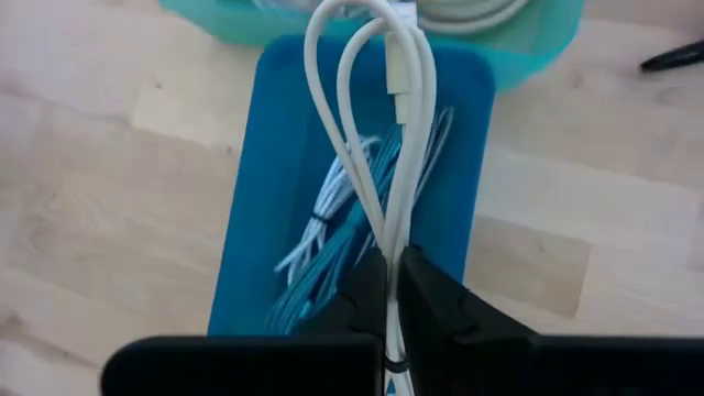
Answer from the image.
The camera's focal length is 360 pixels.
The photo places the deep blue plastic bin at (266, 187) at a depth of 22.2 centimeters.
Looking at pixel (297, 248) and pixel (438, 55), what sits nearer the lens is pixel (438, 55).
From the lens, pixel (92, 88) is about 29.4 centimeters away.
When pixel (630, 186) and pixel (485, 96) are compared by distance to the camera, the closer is pixel (485, 96).
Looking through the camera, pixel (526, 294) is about 22.7 centimeters away.
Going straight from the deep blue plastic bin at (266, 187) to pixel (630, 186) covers 22.5 centimeters.
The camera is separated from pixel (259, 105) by 19.8 centimeters.
